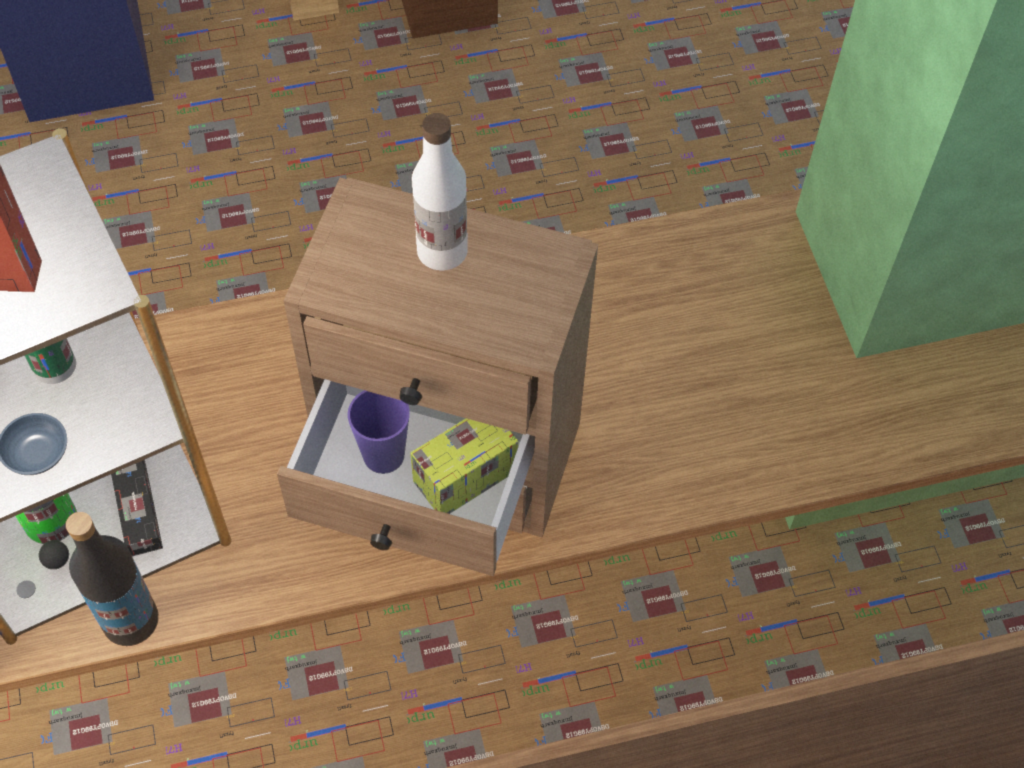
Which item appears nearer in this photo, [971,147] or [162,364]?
[162,364]

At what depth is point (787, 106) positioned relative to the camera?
3.329 meters

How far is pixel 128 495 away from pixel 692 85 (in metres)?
1.723

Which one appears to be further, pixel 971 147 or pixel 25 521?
pixel 25 521

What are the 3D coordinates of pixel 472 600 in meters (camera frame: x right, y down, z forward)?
(-0.070, 0.382, 2.753)

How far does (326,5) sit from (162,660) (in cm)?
150.6

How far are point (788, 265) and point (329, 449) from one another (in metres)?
0.796

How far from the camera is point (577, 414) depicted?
7.133ft

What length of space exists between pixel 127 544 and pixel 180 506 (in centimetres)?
10.0

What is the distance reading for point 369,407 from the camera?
198.0 cm

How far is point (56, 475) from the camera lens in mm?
1853

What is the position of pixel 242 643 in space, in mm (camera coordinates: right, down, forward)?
(-468, 450, 2708)

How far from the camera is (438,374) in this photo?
182.9 cm

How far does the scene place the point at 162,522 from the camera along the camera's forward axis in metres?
2.148

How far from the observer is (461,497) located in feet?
6.477

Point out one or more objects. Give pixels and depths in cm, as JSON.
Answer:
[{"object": "box", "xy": [136, 509], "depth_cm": 211.8}, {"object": "bottle", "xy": [440, 198], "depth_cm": 172.1}]

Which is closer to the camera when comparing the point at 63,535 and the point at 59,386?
the point at 59,386

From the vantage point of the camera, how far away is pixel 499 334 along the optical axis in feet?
5.895
